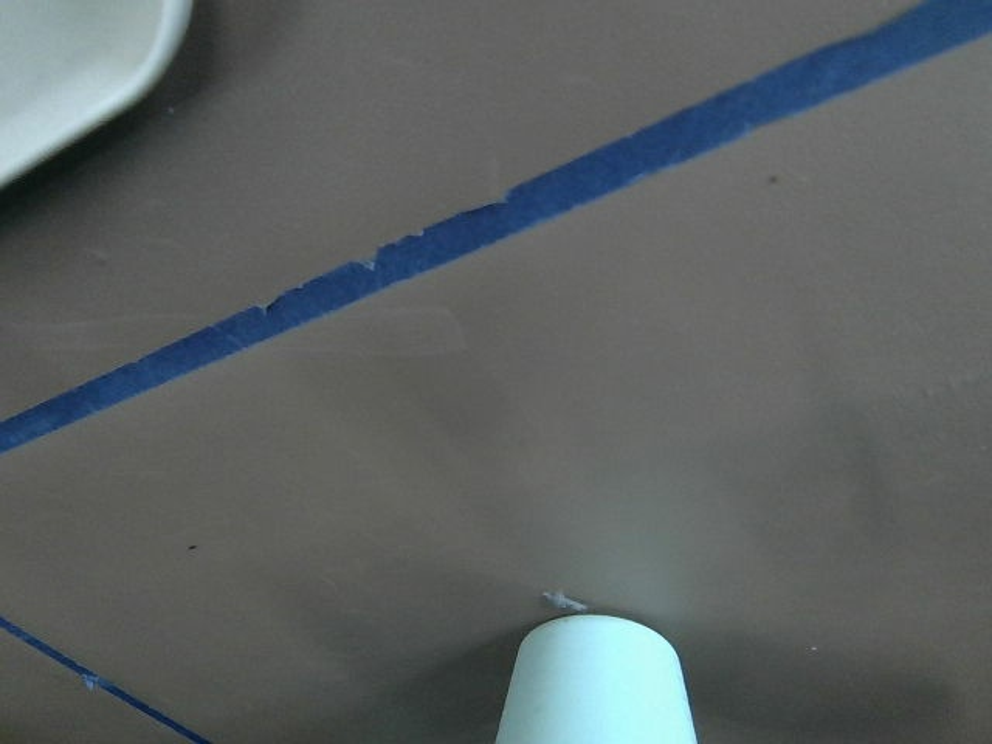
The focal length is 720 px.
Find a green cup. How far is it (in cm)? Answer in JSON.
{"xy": [603, 682], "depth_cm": 22.7}
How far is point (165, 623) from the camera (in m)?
0.30
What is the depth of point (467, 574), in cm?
24.4
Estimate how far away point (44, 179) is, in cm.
16.1
